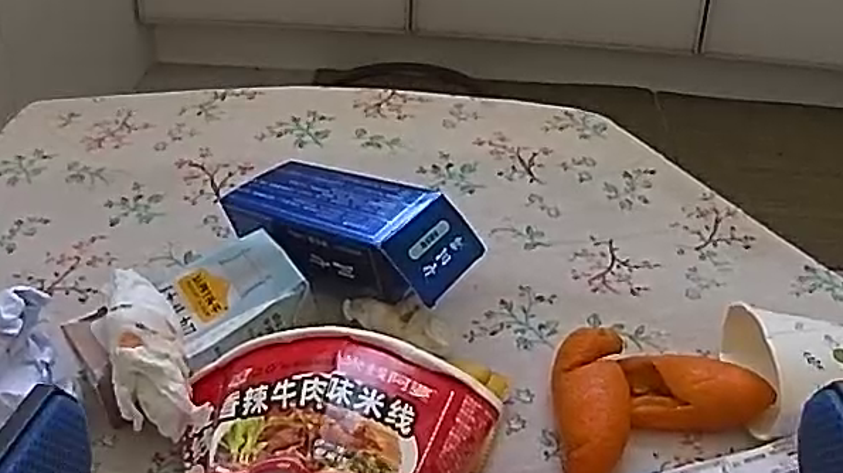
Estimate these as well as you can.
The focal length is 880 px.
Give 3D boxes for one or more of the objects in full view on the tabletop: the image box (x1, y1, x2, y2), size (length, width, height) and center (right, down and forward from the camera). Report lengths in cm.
- crumpled white paper: [102, 269, 194, 439]; [7.9, 3.4, 5.6]; [-12.3, 6.3, 38.5] cm

